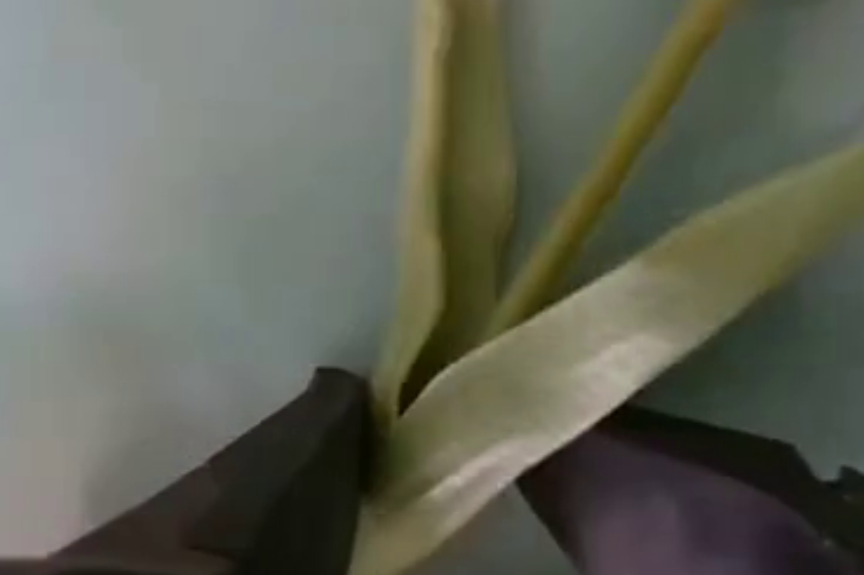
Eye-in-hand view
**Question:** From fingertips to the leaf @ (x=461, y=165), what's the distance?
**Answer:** 0.037 meters

